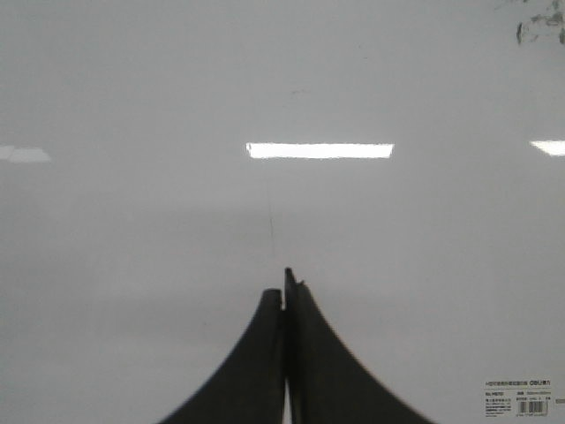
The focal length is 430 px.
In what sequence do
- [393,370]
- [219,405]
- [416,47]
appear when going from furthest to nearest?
[393,370] > [416,47] > [219,405]

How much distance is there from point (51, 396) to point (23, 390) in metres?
0.022

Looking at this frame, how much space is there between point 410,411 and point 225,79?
276 millimetres

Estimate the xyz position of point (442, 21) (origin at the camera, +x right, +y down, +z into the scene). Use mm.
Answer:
(114, -125, 305)

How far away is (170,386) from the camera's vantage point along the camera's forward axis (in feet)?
1.072

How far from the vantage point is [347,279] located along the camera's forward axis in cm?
31.7

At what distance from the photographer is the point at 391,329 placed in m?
0.322

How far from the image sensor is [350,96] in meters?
0.307

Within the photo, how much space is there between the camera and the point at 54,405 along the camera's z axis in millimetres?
328

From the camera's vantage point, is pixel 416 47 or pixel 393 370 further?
pixel 393 370

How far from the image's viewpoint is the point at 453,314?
32.1 centimetres

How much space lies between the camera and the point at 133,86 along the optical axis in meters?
0.309

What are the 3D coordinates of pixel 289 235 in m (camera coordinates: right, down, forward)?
(0.007, 0.024, 0.314)

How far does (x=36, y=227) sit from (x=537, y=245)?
1.184 ft

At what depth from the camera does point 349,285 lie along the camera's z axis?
0.317 m

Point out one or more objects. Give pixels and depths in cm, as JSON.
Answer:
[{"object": "small printed label", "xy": [522, 403], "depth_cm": 33.4}]

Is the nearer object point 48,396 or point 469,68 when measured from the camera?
point 469,68

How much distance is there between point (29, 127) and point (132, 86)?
0.080 m
